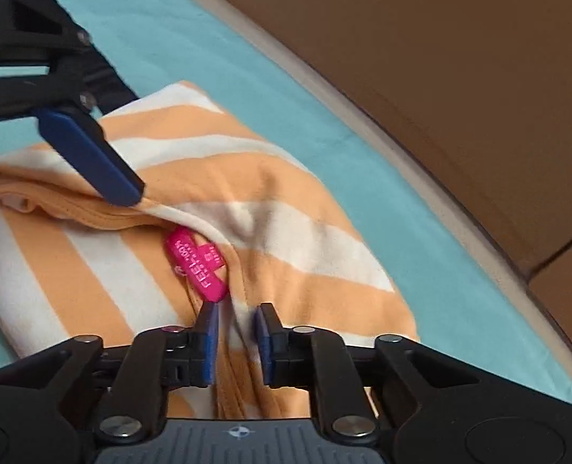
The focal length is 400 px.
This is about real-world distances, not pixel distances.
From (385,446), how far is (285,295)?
0.095m

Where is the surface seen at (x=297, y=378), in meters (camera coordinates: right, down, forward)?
(0.004, 0.039, 0.102)

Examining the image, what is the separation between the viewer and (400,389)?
0.074 metres

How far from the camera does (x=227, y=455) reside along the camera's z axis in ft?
0.168

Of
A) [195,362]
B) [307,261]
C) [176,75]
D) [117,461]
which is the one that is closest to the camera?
[117,461]

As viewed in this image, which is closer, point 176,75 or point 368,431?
point 368,431

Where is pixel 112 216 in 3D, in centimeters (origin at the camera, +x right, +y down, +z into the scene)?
(-7.1, -0.6, 15.3)

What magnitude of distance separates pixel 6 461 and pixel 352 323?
0.133 m

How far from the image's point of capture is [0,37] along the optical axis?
92 millimetres

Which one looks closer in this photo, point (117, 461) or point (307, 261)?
point (117, 461)

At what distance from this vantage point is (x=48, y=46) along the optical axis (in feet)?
0.373

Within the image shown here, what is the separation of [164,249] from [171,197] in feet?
0.073

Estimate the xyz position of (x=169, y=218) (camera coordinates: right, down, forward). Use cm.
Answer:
(-4.7, -0.5, 15.5)

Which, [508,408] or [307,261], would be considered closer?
[508,408]

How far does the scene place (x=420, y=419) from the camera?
0.196ft

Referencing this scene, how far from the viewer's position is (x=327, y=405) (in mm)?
66

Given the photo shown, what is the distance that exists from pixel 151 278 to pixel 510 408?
13.5cm

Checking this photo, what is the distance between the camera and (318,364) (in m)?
0.084

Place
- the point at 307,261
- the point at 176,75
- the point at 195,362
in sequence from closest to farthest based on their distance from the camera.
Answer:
1. the point at 195,362
2. the point at 307,261
3. the point at 176,75

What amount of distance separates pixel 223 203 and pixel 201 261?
0.026 metres

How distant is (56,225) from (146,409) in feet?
0.403

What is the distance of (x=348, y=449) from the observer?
0.174 ft

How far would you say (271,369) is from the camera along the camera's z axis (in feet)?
0.338
